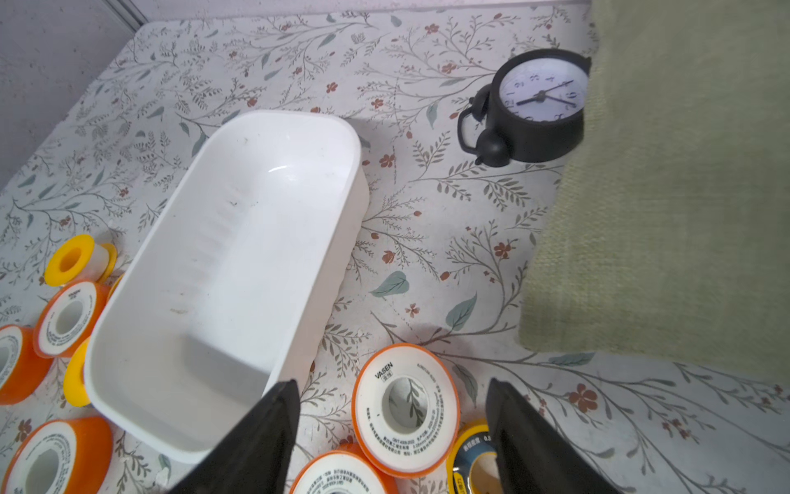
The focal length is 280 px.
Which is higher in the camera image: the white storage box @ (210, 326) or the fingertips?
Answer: the white storage box @ (210, 326)
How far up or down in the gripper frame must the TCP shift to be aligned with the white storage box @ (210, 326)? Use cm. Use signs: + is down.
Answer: 9.4
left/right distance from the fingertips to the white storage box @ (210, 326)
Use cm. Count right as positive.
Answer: -17.1
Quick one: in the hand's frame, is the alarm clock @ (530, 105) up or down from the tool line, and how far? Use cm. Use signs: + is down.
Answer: -7.9
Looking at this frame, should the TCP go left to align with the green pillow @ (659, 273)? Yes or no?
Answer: no
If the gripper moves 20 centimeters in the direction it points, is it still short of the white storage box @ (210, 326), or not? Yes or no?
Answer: no
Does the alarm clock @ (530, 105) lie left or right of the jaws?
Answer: right
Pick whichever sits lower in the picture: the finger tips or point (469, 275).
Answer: the finger tips
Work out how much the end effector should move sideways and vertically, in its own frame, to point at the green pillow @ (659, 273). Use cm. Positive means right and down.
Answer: 10.9, -2.7
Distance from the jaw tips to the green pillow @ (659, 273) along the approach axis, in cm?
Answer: 3.4
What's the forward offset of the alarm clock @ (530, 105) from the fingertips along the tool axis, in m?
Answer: 0.203
